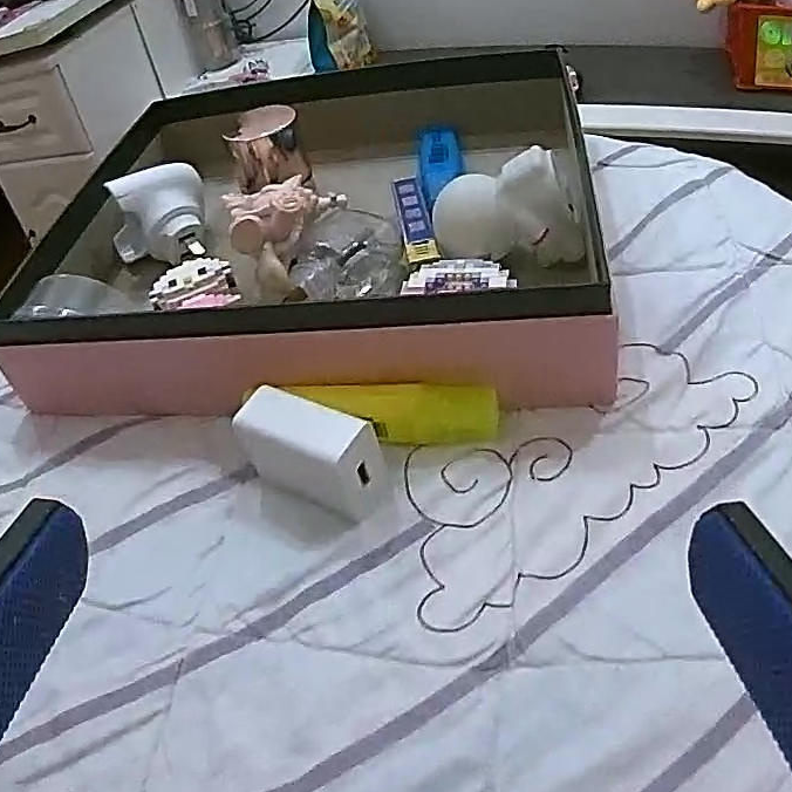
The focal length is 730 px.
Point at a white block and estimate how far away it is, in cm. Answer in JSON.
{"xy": [309, 450], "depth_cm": 24.5}
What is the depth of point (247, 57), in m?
1.490
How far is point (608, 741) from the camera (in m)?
0.174
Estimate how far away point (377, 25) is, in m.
1.454
